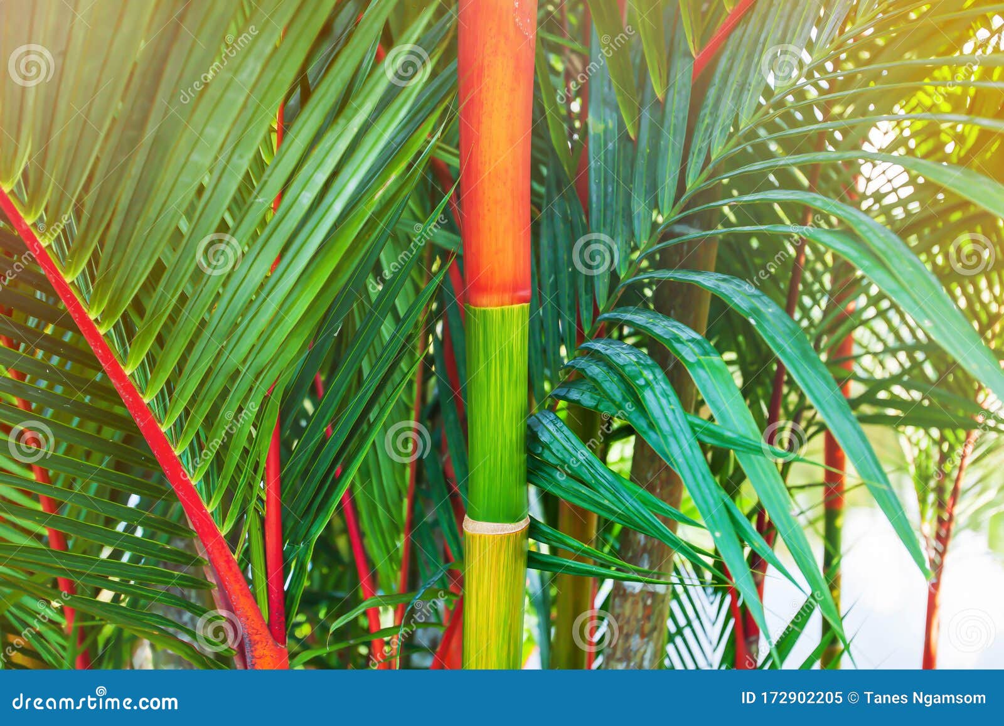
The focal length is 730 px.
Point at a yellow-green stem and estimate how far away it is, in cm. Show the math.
Location: (494, 487)
Opposite edges: (494, 665), (500, 306)
Span in the image = √((500 − 494)² + (665 − 306)²) = 359 px
Real span ≈ 27.6 cm
Depth = focal length × real span / span in the image = 730 × 27.6 / 359 = 56.1 cm
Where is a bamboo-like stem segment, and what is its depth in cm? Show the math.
Location: (497, 413)
Opposite edges: (497, 309), (497, 521)
Span in the image = 521 − 309 = 212 px
Real span ≈ 16.3 cm
Depth = focal length × real span / span in the image = 730 × 16.3 / 212 = 56.1 cm
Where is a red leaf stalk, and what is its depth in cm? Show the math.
Location: (273, 493)
Opposite edges: (277, 642), (281, 103)
Span in the image = √((281 − 277)² + (642 − 103)²) = 539 px
Real span ≈ 44.5 cm
Depth = focal length × real span / span in the image = 730 × 44.5 / 539 = 60.3 cm
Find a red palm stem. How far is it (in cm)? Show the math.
Location: (359, 550)
Opposite edges: (316, 374), (384, 669)
Span in the image = √((384 − 316)² + (669 − 374)²) = 303 px
Real span ≈ 34.3 cm
Depth = focal length × real span / span in the image = 730 × 34.3 / 303 = 82.6 cm
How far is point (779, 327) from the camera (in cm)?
45.2
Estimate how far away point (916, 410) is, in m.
0.799
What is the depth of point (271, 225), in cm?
48.1
